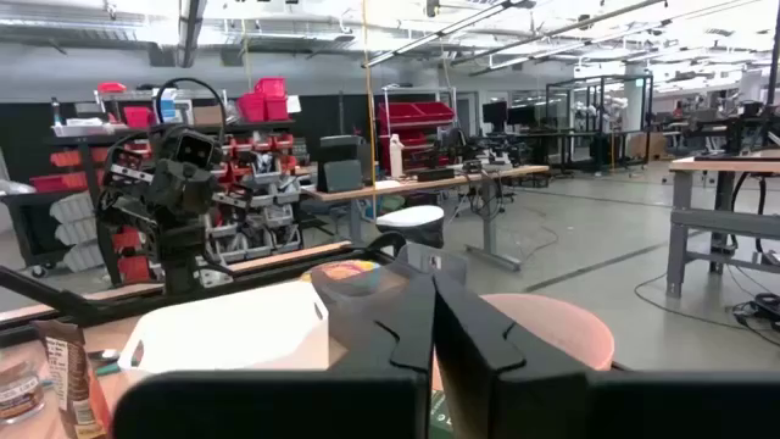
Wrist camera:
- In the left-right direction, how far is the packet at 85,416 from the fingers?
- 11.2in left
- Based on the wrist camera, what up or down move of the end effector aligns it with the packet at 85,416?
- 9.0in down
- Would the hand remain short of the packet at 85,416 following a 15in forward move along its axis? Write 1 for yes and 0 for no.
- 0
